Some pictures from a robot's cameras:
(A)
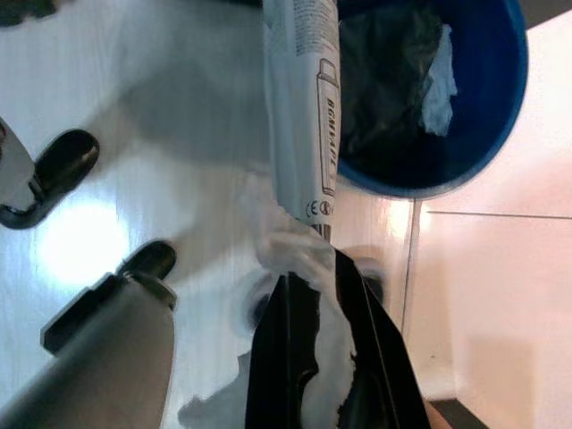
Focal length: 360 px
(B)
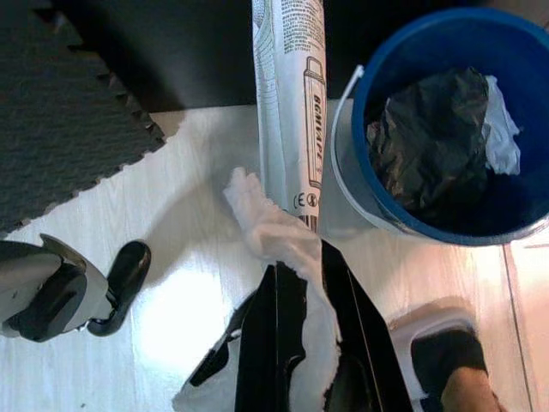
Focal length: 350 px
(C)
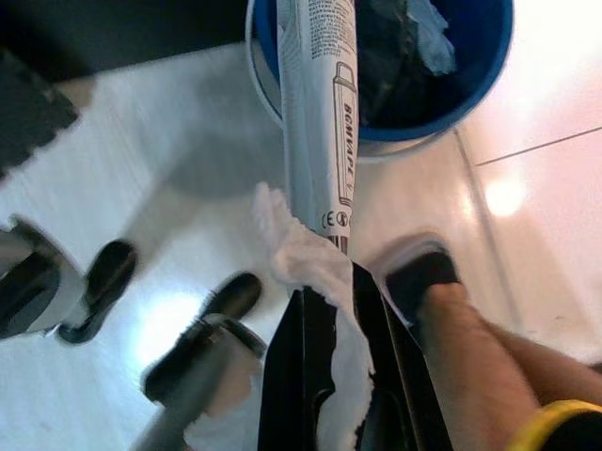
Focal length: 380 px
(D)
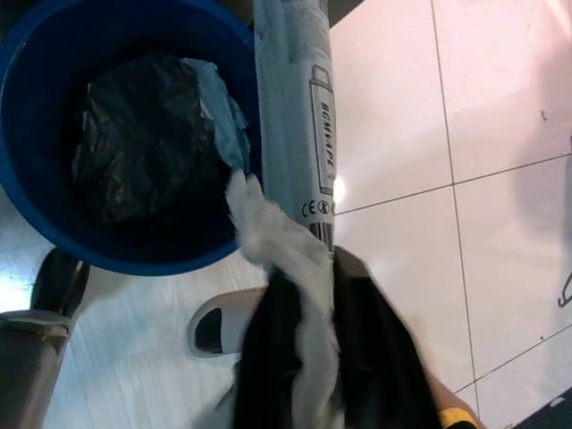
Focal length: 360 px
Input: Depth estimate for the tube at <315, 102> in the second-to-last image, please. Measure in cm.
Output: The camera is separated from the tube at <315, 102> in the second-to-last image by 13.1 centimeters.
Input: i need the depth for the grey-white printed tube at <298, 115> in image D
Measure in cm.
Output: The grey-white printed tube at <298, 115> in image D has a depth from the camera of 11.8 centimeters.
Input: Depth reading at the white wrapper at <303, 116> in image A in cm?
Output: Seen from the camera, the white wrapper at <303, 116> in image A lies at a depth of 11.7 centimeters.
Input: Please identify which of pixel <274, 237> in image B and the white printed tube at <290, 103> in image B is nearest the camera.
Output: Comparing pixel <274, 237> in image B with the white printed tube at <290, 103> in image B, the nearer to the camera is pixel <274, 237> in image B.
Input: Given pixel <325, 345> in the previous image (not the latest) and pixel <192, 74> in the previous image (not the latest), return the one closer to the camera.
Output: Out of pixel <325, 345> in the previous image (not the latest) and pixel <192, 74> in the previous image (not the latest), closest to the camera is pixel <325, 345> in the previous image (not the latest).
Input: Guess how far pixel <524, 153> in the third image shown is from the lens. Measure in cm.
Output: The z-distance from the camera to pixel <524, 153> in the third image shown is 70.6 centimeters.
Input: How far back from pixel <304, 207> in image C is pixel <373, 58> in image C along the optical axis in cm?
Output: How much farther pixel <373, 58> in image C is than pixel <304, 207> in image C from the camera: 38.6 centimeters.
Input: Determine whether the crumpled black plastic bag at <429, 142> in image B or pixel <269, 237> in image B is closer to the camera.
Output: When the crumpled black plastic bag at <429, 142> in image B and pixel <269, 237> in image B are compared by distance to the camera, the closer is pixel <269, 237> in image B.
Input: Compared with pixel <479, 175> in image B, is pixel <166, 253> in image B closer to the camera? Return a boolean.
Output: False
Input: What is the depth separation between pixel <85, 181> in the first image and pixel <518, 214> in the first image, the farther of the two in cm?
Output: Relative to pixel <85, 181> in the first image, pixel <518, 214> in the first image is further back by 16.2 centimeters.
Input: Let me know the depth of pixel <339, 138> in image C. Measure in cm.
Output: Looking through the camera, pixel <339, 138> in image C is about 12.6 centimeters away.
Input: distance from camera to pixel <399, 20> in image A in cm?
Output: Along the camera's viewing axis, pixel <399, 20> in image A is 47.3 centimeters out.
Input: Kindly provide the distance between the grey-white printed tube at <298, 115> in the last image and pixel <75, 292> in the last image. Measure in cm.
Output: The 3D distance between the grey-white printed tube at <298, 115> in the last image and pixel <75, 292> in the last image comes to 56.2 centimeters.
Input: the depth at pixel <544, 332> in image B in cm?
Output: The distance from the camera to pixel <544, 332> in image B is 64.5 centimeters.
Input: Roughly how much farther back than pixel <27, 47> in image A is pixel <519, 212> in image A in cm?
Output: Along the optical axis, pixel <519, 212> in image A is offset behind pixel <27, 47> in image A by 19.4 centimeters.
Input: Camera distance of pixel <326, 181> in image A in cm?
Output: The camera sees pixel <326, 181> in image A at a depth of 11.2 centimeters.
